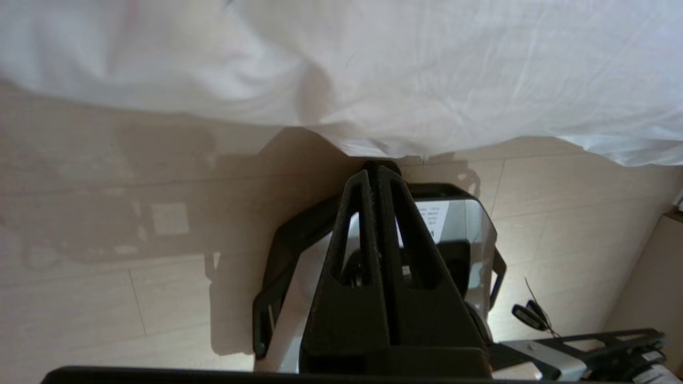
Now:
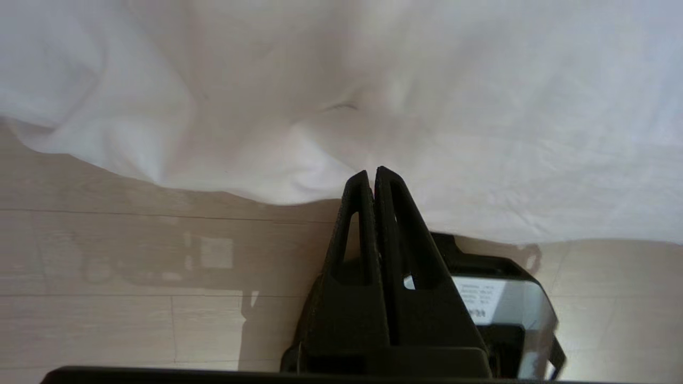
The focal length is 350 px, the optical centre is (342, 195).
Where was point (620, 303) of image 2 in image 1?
[548, 217]
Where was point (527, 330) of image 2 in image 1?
[472, 244]
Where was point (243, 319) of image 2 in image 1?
[208, 281]
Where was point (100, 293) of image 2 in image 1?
[49, 278]
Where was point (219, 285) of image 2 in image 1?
[178, 251]
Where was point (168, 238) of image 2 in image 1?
[115, 210]
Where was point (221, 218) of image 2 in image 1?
[169, 182]
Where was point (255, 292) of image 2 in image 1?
[216, 253]
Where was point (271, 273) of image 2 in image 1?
[230, 232]
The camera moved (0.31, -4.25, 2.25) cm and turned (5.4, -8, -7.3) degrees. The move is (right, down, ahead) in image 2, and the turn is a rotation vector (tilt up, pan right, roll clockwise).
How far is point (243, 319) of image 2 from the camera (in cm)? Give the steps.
Same point in image 1: (208, 281)
Lens distortion: small
Without the rotation = (208, 281) rotated by (-5.4, 8, 7.3) degrees = (247, 298)
Shift in y = 298 − 319 = -21 px
Pixels from centre = 298 − 195 = 103 px
Depth = (focal length × move down − pixels from centre × move ahead) ÷ shift = (350 × (-4.25) − 103 × 2.25) ÷ (-21) = (-1487.5 − 231.75) ÷ (-21) = -1719.25 ÷ (-21) = 81.9 cm
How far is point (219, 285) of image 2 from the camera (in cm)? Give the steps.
Same point in image 1: (178, 251)
Lens distortion: small
Without the rotation = (178, 251) rotated by (-5.4, 8, 7.3) degrees = (225, 264)
Shift in y = 264 − 285 = -21 px
Pixels from centre = 264 − 195 = 69 px
Depth = (focal length × move down − pixels from centre × move ahead) ÷ shift = (350 × (-4.25) − 69 × 2.25) ÷ (-21) = (-1487.5 − 155.25) ÷ (-21) = -1642.75 ÷ (-21) = 78.2 cm
